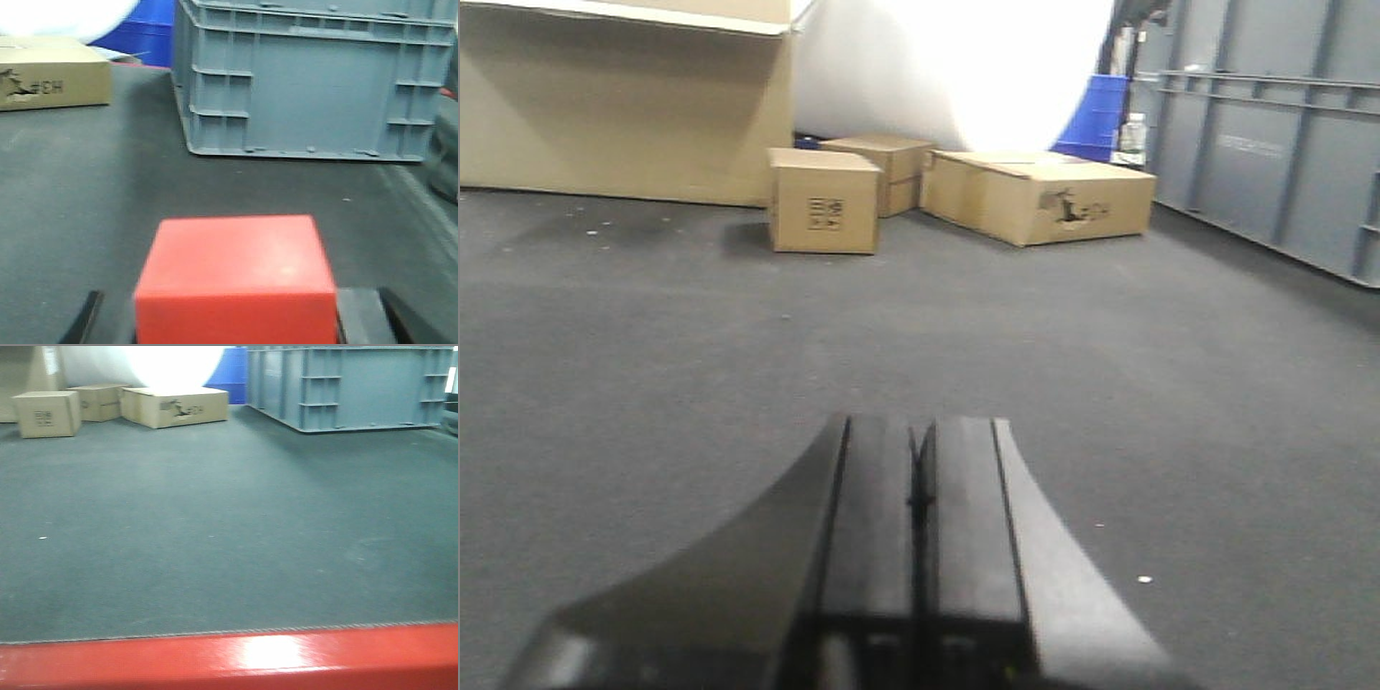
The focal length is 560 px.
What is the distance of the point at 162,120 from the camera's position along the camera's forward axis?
1.020 m

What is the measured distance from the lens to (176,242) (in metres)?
0.107

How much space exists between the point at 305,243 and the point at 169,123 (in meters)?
0.914

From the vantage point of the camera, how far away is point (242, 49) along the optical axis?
81.3cm

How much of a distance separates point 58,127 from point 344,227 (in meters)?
0.514

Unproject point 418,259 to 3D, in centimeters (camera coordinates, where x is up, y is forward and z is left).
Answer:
(-10.1, 63.9, -21.8)

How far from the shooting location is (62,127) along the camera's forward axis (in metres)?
0.942

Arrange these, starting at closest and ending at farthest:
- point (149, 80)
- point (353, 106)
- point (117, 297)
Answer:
point (117, 297)
point (353, 106)
point (149, 80)

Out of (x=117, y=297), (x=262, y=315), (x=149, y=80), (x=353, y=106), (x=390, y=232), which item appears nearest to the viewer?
(x=262, y=315)

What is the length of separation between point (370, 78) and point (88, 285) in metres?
0.536

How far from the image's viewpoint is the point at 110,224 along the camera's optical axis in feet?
2.142

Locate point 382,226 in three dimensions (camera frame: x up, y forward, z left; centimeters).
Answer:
(-6.9, 71.4, -19.6)

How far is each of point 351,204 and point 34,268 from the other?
1.373ft

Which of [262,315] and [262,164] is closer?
[262,315]

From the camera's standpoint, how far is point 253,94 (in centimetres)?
84.3

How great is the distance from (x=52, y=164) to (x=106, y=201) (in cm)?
14.0

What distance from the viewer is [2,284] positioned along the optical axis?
20.77 inches

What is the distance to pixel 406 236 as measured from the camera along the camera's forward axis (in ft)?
2.271

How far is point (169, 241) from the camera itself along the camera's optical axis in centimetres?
10.8

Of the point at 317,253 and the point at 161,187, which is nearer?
the point at 317,253

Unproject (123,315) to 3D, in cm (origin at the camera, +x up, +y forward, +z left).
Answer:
(-2.8, 10.8, 2.0)

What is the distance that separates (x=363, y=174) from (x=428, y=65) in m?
0.192

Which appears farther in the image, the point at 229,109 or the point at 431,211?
the point at 229,109
